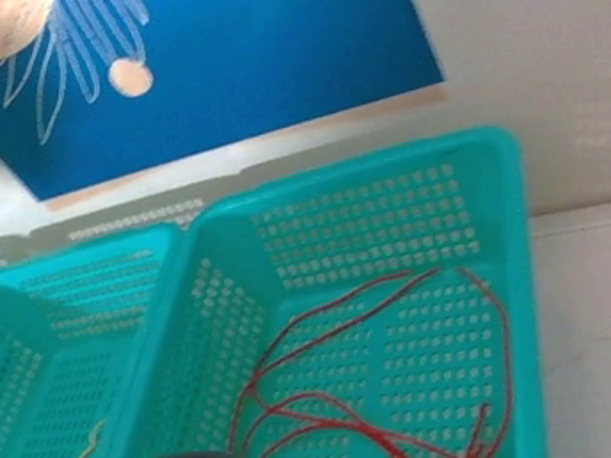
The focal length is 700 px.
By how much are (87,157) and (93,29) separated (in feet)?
0.46

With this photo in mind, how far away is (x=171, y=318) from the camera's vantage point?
0.51m

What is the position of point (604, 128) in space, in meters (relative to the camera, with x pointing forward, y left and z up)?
(0.519, -0.210, 0.070)

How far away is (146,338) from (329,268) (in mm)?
166

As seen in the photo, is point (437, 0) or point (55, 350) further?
point (55, 350)

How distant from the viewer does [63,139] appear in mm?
619

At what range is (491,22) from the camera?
0.47 metres

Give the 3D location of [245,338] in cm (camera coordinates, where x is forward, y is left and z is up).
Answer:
(56.8, 4.9, -9.0)

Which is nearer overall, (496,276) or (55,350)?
(496,276)

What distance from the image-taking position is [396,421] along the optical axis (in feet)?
1.57

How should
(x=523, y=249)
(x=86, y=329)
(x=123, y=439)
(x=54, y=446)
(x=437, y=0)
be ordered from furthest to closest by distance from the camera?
1. (x=86, y=329)
2. (x=54, y=446)
3. (x=437, y=0)
4. (x=123, y=439)
5. (x=523, y=249)

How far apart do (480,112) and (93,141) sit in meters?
0.33

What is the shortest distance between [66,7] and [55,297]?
0.939 feet

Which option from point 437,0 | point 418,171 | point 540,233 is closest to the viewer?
point 437,0

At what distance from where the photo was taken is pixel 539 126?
0.53 metres

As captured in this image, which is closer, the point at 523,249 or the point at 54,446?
the point at 523,249

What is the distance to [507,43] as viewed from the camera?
0.48 m

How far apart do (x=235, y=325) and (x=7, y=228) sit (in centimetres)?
32.4

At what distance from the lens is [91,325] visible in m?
0.68

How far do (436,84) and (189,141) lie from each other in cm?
21.0

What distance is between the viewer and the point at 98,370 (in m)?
0.66

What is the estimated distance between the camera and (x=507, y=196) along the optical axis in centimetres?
44.1

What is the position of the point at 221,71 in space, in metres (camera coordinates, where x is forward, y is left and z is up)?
(0.538, 0.065, 0.120)
